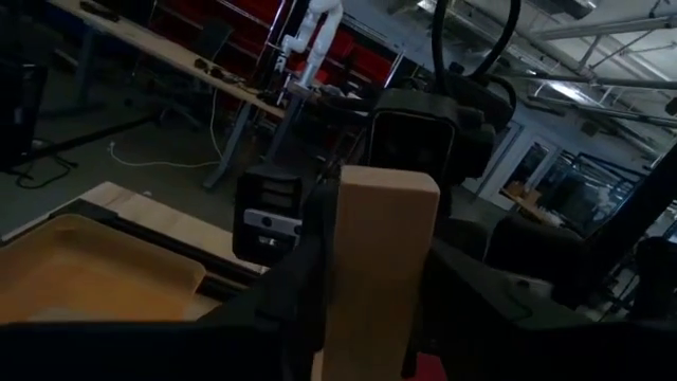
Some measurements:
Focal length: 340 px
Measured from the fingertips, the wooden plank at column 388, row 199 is 0.028 metres away.
